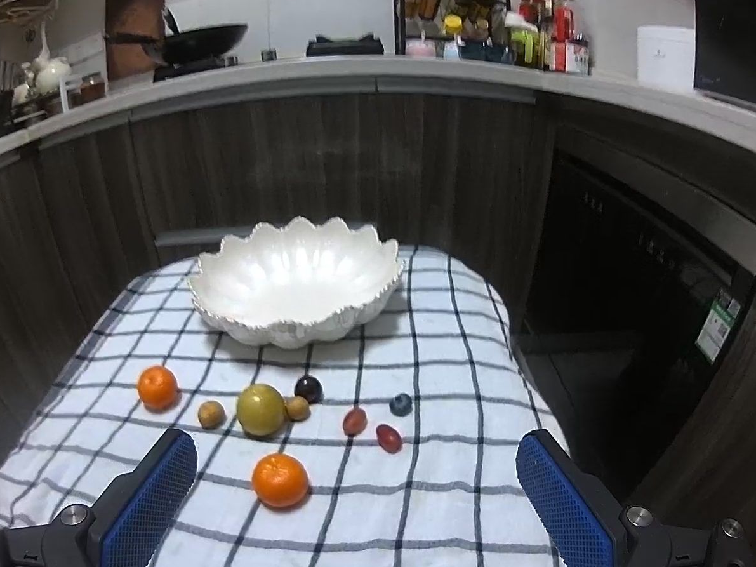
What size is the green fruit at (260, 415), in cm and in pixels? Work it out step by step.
Actual size: about 4.8 cm
Opposite edges: (260, 383), (260, 436)
Size in the image = 436 - 383 = 53 px
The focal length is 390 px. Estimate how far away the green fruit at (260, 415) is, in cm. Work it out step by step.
Distance from the camera = focal length * actual size / size in the image = 390 * 4.8 / 53 = 35.3 cm
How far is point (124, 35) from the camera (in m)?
0.638
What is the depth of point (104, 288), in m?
1.002
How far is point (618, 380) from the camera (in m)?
0.554
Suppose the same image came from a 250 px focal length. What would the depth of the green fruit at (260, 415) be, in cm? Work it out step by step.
Distance from the camera = focal length * actual size / size in the image = 250 * 4.8 / 53 = 22.6 cm
